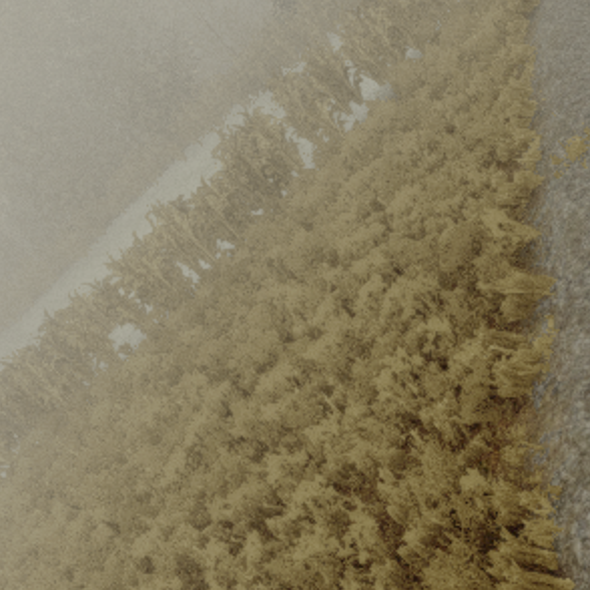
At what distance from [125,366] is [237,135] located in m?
7.85

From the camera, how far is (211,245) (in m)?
16.4

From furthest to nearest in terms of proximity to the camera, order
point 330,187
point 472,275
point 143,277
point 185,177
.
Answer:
1. point 185,177
2. point 143,277
3. point 330,187
4. point 472,275

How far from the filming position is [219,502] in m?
8.55

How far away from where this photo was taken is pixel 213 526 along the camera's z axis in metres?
8.55

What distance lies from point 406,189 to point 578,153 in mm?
3079

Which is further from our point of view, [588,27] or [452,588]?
[588,27]

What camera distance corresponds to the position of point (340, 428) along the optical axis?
840 cm

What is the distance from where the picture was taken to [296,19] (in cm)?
2643

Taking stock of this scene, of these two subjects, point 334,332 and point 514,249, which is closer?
point 514,249

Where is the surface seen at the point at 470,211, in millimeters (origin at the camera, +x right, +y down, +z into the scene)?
(2434, -1181, 8928)

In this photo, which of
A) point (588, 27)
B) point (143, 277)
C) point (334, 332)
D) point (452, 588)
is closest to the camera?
point (452, 588)

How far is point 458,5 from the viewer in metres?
15.5

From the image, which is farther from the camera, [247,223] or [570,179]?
[247,223]

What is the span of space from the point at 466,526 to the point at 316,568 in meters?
1.62

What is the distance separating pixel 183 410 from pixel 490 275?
592 centimetres

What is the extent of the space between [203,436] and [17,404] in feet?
26.8

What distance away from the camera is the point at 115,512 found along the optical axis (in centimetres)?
1062

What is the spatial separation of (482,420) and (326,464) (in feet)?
6.56

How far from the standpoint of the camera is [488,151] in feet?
32.4

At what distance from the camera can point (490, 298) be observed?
25.2 ft

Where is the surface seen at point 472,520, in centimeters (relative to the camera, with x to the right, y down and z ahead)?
(154, 196, 575)
